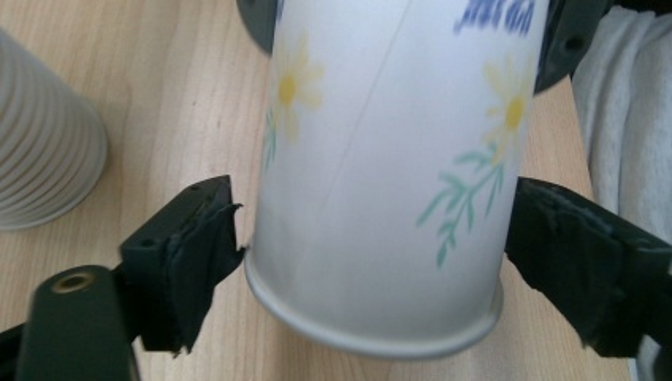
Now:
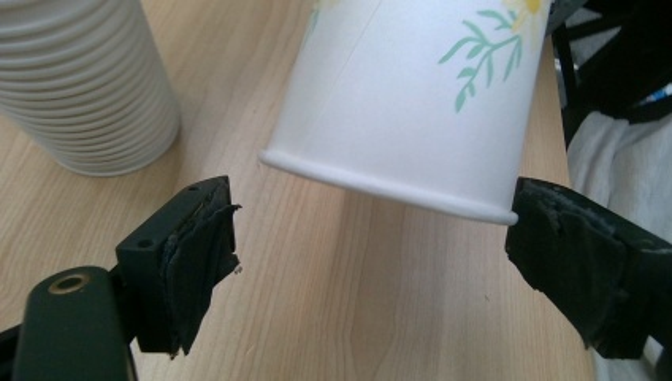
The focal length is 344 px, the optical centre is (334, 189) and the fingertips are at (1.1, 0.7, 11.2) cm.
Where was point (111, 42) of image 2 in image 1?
out of view
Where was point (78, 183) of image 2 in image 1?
[5, 241]
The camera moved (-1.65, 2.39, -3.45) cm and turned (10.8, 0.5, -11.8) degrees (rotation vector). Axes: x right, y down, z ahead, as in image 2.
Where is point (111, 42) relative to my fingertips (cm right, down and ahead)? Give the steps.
Match in image 1: out of view, so can't triangulate
Depth: about 12.8 cm
Right of the camera: about -8.4 cm
Down from the camera: about -5.6 cm
From the fingertips = (right, down, depth) - fingertips = (-8.4, -5.6, 12.8) - (1.1, 0.7, 11.2) = (-9.5, -6.3, 1.6) cm
Is that point where the fingertips would close? no
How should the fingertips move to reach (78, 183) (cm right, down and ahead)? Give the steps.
Match in image 1: (5, 241)
Lens distortion: small
With the camera's turn undone = (5, 241) rotated by (-10.8, -0.5, 11.8) degrees = (-21, 237)
Disparity in x = -21 - 78 = -99 px
Pixels from centre = -21 - 334 = -355 px
Depth = (focal length * move right - pixels from centre * move ahead) / disparity = (344 * (-1.65) - (-355) * (-3.45)) / (-99) = (-567.6 - 1224.75) / (-99) = -1792.35 / (-99) = 18.1 cm
Right of the camera = (x - centre x) * depth / focal length = (78 - 334) * 18.1 / 344 = -13.5 cm
Down from the camera = (y - centre y) * depth / focal length = (183 - 189) * 18.1 / 344 = -0.3 cm
From the fingertips = (right, down, depth) - fingertips = (-13.5, -0.3, 18.1) - (1.1, 0.7, 11.2) = (-14.6, -1.0, 6.9) cm
Is that point where the fingertips would close? no
